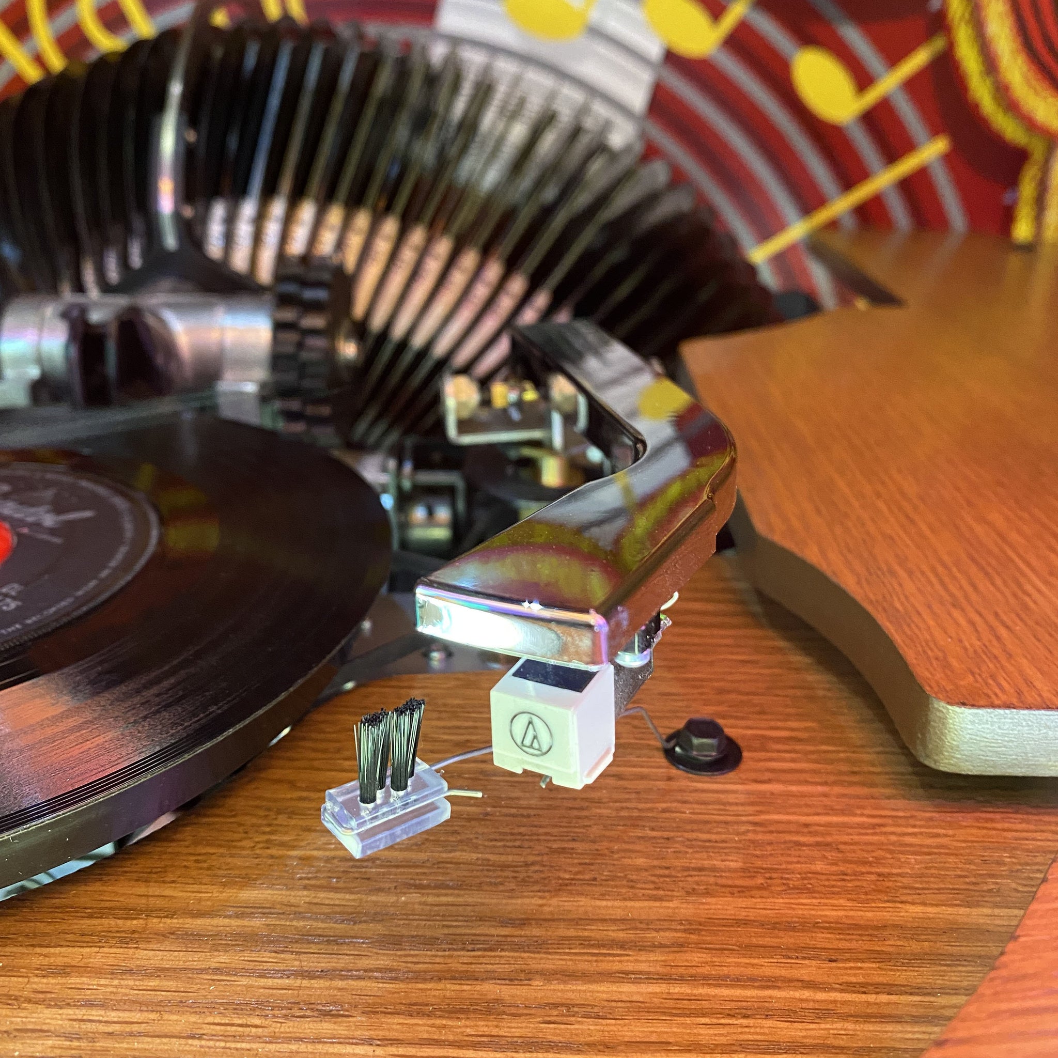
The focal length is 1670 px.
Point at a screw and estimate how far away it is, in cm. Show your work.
Position in the image: (702, 748)
Edges: (666, 740), (741, 757)
Apparent size = √((741 - 666)² + (757 - 740)²) = 77 px
Actual size ≈ 1.4 cm
Depth = focal length × actual size / apparent size = 1670 × 1.4 / 77 = 30.4 cm
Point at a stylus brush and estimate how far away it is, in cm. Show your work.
Position in the image: (370, 794)
Edges: (360, 857), (417, 698)
Apparent size = √((417 - 360)² + (857 - 698)²) = 169 px
Actual size ≈ 2.7 cm
Depth = focal length × actual size / apparent size = 1670 × 2.7 / 169 = 26.7 cm
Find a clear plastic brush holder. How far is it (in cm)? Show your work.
Position in the image: (385, 811)
Edges: (327, 827), (447, 792)
Apparent size = √((447 - 327)² + (827 - 792)²) = 125 px
Actual size ≈ 2.0 cm
Depth = focal length × actual size / apparent size = 1670 × 2.0 / 125 = 26.7 cm
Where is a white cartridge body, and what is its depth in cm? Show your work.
Position in the image: (555, 721)
Edges: (492, 700), (612, 741)
Apparent size = √((612 - 492)² + (741 - 700)²) = 127 px
Actual size ≈ 1.9 cm
Depth = focal length × actual size / apparent size = 1670 × 1.9 / 127 = 25.0 cm
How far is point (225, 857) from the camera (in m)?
0.279
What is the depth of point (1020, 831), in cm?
28.3
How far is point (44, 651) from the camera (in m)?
0.294
